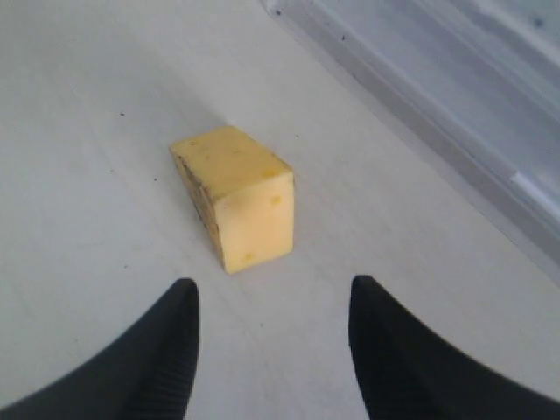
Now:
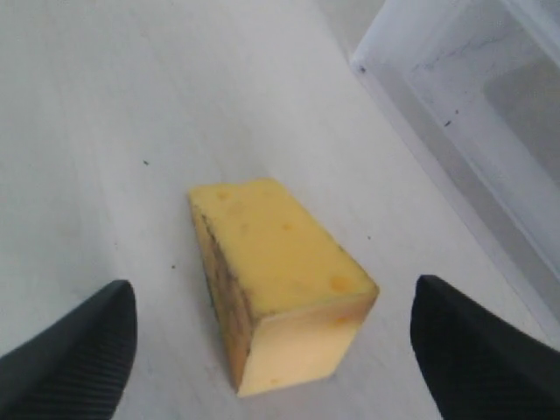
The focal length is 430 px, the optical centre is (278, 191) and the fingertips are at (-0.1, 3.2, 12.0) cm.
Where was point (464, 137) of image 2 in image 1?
[357, 45]
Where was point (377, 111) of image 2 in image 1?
[293, 42]
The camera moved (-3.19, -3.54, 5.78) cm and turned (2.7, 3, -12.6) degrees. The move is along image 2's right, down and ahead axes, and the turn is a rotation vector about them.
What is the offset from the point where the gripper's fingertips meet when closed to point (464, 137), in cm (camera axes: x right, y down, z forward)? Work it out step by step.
In image 1: (357, 45)
Lens distortion: small
Without the rotation = (357, 45) rotated by (-2.7, -3, 12.6) degrees = (360, 86)
Parallax in x = 360 - 464 = -104 px
Pixels from centre = 360 - 278 = 82 px
Depth = (focal length * move right - pixels from centre * move ahead) / parallax = (430 * (-3.19) - 82 * 5.78) / (-104) = (-1371.7 - 473.96) / (-104) = -1845.66 / (-104) = 17.7 cm
Right of the camera = (x - centre x) * depth / focal length = (464 - 278) * 17.7 / 430 = 7.7 cm
Down from the camera = (y - centre y) * depth / focal length = (137 - 191) * 17.7 / 430 = -2.2 cm
From the fingertips = (right, down, depth) - fingertips = (7.7, -2.2, 17.7) - (-0.1, 3.2, 12.0) = (7.8, -5.4, 5.7) cm
Would closing now pinch that exact spot? no
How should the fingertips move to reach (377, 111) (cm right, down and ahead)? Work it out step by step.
In image 1: (293, 42)
Lens distortion: small
Without the rotation = (293, 42) rotated by (-2.7, -3, 12.6) degrees = (300, 69)
Parallax in x = 300 - 377 = -77 px
Pixels from centre = 300 - 278 = 22 px
Depth = (focal length * move right - pixels from centre * move ahead) / parallax = (430 * (-3.19) - 22 * 5.78) / (-77) = (-1371.7 - 127.16) / (-77) = -1498.86 / (-77) = 19.5 cm
Right of the camera = (x - centre x) * depth / focal length = (377 - 278) * 19.5 / 430 = 4.5 cm
Down from the camera = (y - centre y) * depth / focal length = (111 - 191) * 19.5 / 430 = -3.6 cm
From the fingertips = (right, down, depth) - fingertips = (4.5, -3.6, 19.5) - (-0.1, 3.2, 12.0) = (4.6, -6.8, 7.5) cm
Would closing now pinch that exact spot? no
